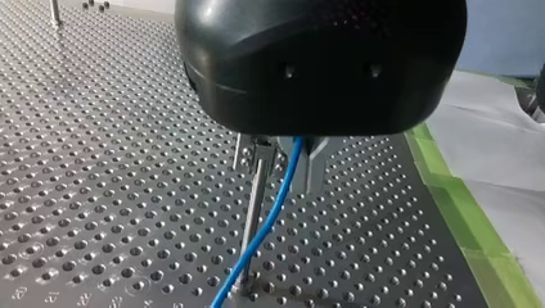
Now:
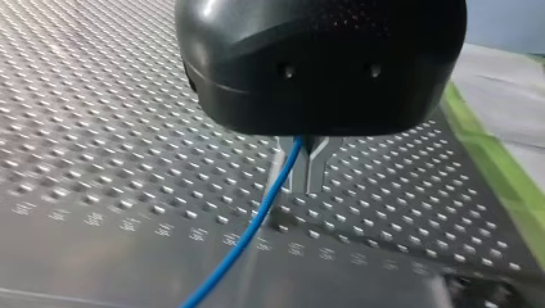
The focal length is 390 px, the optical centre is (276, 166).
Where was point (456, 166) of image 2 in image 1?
[419, 214]
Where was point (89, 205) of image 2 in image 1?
[77, 285]
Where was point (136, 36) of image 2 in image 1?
[121, 89]
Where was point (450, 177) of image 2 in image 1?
[413, 227]
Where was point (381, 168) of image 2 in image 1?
[349, 222]
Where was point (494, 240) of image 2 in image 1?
[451, 294]
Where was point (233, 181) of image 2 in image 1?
[210, 248]
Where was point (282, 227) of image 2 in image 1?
[253, 295]
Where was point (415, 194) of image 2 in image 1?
[379, 249]
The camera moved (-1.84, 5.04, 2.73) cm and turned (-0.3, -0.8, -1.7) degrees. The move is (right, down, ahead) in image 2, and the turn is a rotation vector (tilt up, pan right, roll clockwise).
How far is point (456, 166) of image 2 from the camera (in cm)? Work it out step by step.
Match in image 1: (419, 214)
Lens distortion: small
Corrected for the turn = (419, 214) rotated by (0.3, 0.8, 1.7) degrees = (424, 216)
Shift in y = 216 - 166 = 50 px
Pixels from centre = 216 - 166 = 50 px
Depth = (focal length * move down - pixels from centre * move ahead) / shift = (390 * 5.04 - 50 * 2.73) / 50 = (1965.6 - 136.5) / 50 = 1829.1 / 50 = 36.6 cm
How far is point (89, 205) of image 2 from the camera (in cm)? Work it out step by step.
Match in image 1: (77, 285)
Lens distortion: small
Corrected for the turn = (77, 285) rotated by (0.3, 0.8, 1.7) degrees = (81, 276)
Shift in y = 276 - 205 = 71 px
Pixels from centre = 276 - 166 = 110 px
Depth = (focal length * move down - pixels from centre * move ahead) / shift = (390 * 5.04 - 110 * 2.73) / 71 = (1965.6 - 300.3) / 71 = 1665.3 / 71 = 23.5 cm
